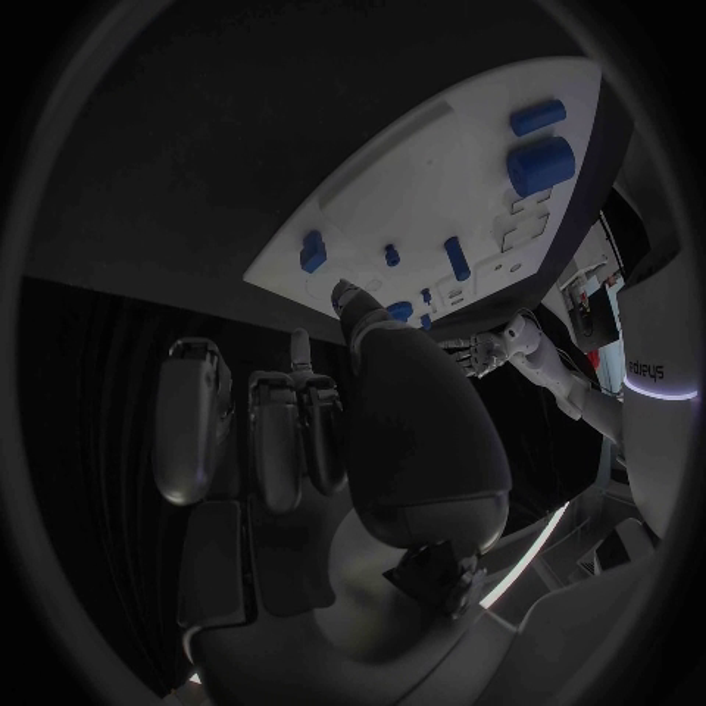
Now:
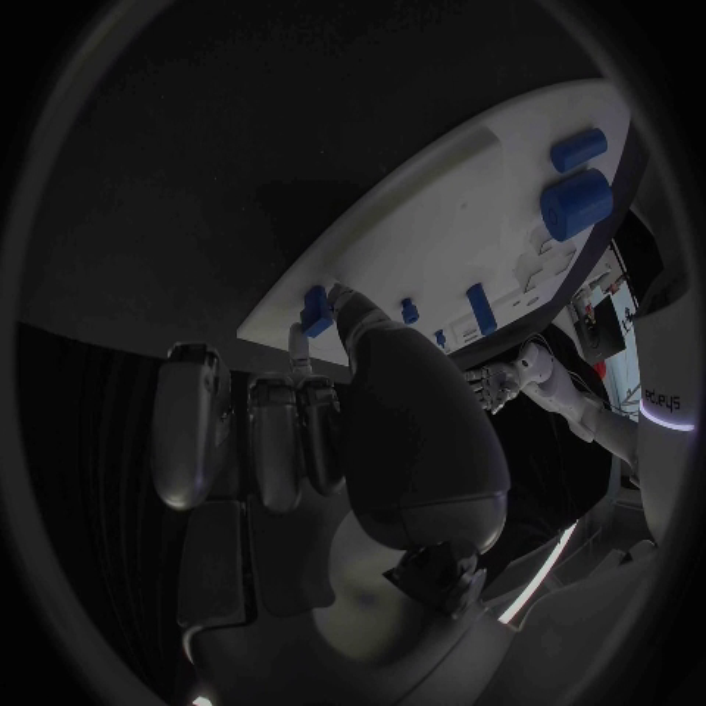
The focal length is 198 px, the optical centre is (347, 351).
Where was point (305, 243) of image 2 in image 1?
[304, 195]
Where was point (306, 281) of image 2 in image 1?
[304, 226]
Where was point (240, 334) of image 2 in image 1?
[246, 278]
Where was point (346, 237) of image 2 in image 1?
[336, 187]
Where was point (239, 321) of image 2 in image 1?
[245, 265]
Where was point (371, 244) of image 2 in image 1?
[355, 193]
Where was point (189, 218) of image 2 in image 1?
[213, 171]
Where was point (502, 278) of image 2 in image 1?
[481, 239]
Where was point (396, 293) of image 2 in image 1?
[379, 239]
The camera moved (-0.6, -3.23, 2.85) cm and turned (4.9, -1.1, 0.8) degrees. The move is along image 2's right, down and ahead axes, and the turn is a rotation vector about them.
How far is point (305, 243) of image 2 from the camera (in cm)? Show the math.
Match in image 1: (304, 195)
Lens distortion: too large to triangulate
Depth by eye ≈ 11.8 cm
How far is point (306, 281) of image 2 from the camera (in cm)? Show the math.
Match in image 1: (304, 226)
Lens distortion: too large to triangulate
Depth by eye ≈ 13.6 cm
